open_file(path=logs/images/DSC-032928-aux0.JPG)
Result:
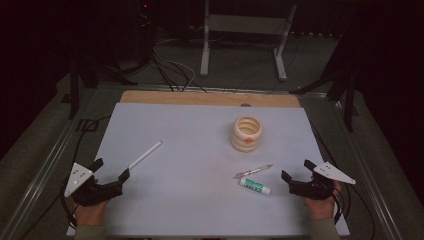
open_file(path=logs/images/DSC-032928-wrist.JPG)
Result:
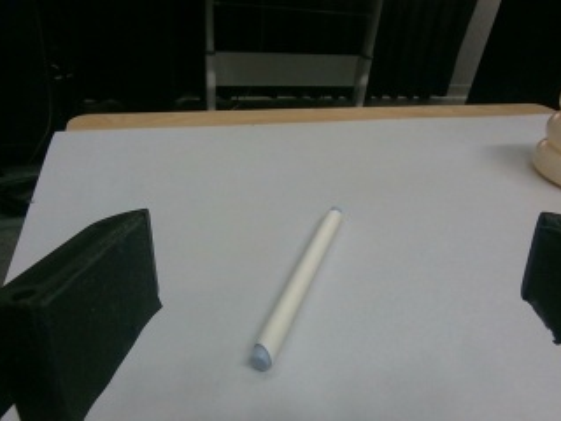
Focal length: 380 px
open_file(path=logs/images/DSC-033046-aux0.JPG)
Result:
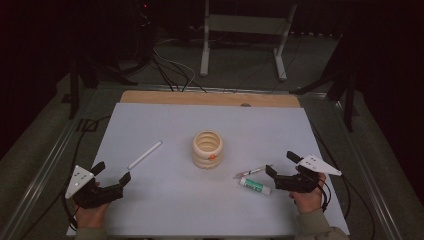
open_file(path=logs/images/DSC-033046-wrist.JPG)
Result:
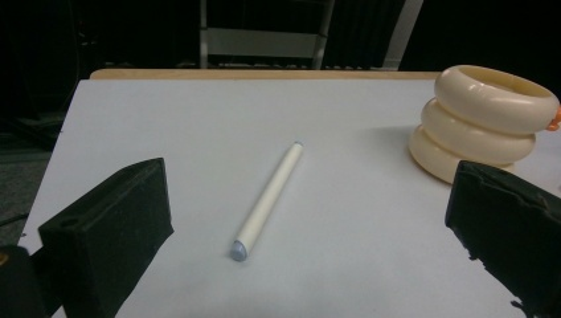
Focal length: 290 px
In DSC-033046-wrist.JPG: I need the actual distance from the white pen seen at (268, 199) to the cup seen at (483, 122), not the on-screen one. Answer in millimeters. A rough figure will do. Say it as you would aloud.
one hundred ninety-seven millimetres
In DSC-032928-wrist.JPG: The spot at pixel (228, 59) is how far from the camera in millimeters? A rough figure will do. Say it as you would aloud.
one thousand seven hundred thirty-two millimetres
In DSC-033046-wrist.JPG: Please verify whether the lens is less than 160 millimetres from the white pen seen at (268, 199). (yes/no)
no
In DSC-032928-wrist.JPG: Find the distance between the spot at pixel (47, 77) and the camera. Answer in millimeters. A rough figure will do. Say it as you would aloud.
one thousand three hundred seventy-eight millimetres
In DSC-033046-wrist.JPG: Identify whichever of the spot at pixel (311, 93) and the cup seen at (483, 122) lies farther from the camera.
the spot at pixel (311, 93)
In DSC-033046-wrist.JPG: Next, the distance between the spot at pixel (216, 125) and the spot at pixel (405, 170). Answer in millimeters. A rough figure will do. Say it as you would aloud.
two hundred ten millimetres
